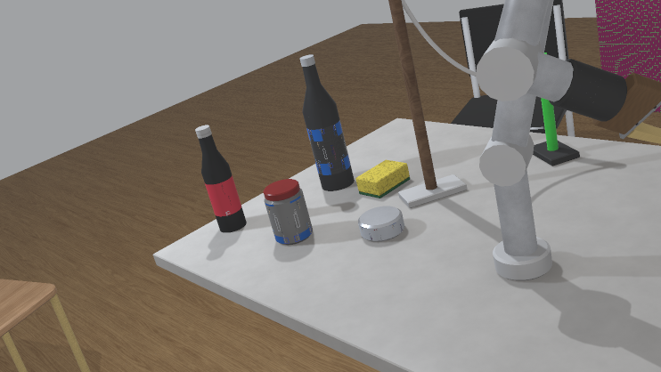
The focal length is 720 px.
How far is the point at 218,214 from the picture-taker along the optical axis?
1.532 m

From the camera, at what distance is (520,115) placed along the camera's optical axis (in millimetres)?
1031

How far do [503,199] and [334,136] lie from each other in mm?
550

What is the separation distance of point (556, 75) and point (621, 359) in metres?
0.369

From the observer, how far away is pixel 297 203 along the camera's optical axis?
1394mm

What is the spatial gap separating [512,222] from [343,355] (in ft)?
4.923

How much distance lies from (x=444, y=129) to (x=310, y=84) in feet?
1.406

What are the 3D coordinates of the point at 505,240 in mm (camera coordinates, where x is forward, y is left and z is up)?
(1136, -272, -85)

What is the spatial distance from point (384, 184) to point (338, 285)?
345 mm

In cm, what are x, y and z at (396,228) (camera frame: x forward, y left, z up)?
(134.8, -12.3, -7.8)

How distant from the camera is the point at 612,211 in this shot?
126.2cm

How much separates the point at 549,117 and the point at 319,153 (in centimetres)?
48.6

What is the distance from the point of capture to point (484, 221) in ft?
4.377

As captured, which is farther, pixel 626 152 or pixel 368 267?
pixel 626 152

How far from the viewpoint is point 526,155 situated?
1062 mm

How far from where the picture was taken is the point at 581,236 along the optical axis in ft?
3.974

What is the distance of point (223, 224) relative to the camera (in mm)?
1539

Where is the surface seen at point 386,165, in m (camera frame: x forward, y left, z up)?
(1.582, -0.121, 0.046)

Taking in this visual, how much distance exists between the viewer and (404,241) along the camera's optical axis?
1332mm
